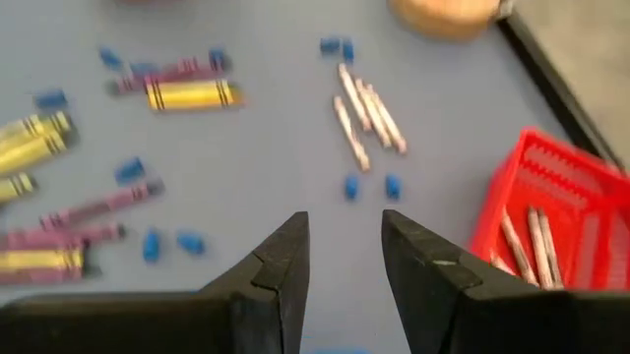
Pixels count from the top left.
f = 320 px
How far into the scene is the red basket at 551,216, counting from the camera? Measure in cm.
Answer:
30.4 cm.
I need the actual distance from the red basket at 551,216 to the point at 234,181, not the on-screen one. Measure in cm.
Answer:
30.2 cm.
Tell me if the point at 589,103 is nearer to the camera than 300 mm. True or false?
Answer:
False.
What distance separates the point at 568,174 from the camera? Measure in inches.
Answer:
11.3 in.
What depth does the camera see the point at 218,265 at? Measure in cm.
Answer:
25.3 cm.
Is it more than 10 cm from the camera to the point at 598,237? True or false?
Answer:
True.
